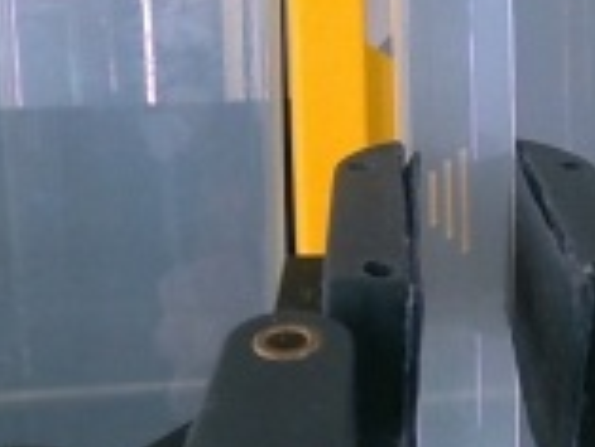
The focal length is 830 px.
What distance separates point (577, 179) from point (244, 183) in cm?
11.4

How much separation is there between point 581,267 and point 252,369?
0.101ft

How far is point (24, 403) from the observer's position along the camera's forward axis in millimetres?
200

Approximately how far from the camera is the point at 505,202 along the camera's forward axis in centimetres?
8.9

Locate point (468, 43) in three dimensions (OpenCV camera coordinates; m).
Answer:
(0.018, -0.019, 0.087)

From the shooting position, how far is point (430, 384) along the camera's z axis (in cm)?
9.1

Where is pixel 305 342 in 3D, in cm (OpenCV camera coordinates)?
(0.1, 1.0, 7.2)

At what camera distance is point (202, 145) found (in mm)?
192

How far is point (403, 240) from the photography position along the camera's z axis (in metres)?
0.080

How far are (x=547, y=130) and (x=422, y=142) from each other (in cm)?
9.4

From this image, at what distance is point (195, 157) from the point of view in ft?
0.632

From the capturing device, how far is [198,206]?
195mm

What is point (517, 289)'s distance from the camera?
0.088 m

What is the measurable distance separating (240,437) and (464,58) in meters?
0.048

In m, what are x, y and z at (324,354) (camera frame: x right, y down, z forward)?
(0.002, 0.011, 0.069)

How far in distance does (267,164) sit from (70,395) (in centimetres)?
7.1

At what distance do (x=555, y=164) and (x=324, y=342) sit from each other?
3.8 centimetres

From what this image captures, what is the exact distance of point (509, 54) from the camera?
0.086 meters
